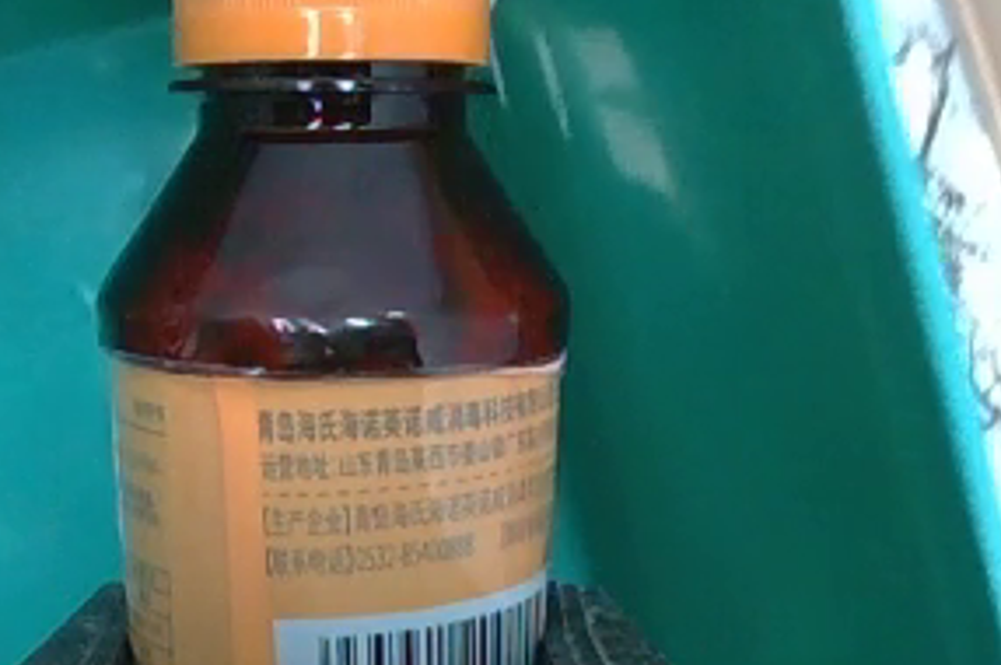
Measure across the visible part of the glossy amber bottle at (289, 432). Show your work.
Actual span ≈ 3.8 cm
Edge pixels: (117, 432), (554, 432)
Span in the image = 554 - 117 = 437 px
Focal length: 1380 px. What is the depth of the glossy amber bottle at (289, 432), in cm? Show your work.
Depth = focal length × actual span / span in the image = 1380 × 3.8 / 437 = 12.0 cm
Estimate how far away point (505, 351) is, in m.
0.115
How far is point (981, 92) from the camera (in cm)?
25.1
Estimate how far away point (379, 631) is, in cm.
11.4
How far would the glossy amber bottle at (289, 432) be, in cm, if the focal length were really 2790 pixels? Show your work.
Depth = focal length × actual span / span in the image = 2790 × 3.8 / 437 = 24.3 cm
